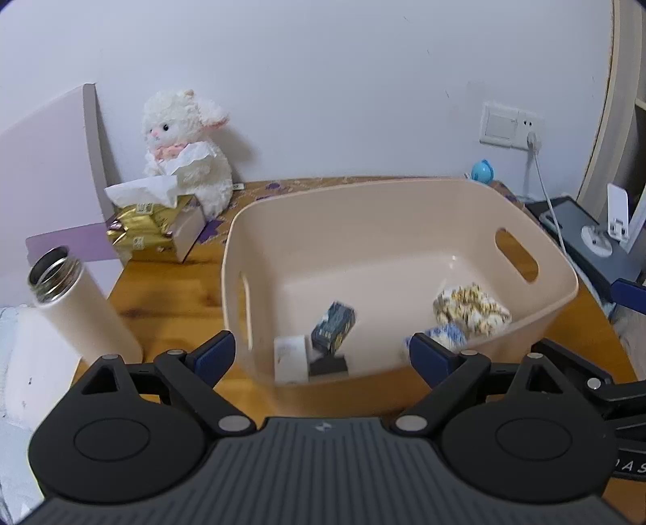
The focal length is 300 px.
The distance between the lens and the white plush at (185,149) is 41.3 centimeters.
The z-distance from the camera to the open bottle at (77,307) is 19.2 centimeters.
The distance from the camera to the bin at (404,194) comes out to 32.7 centimeters.
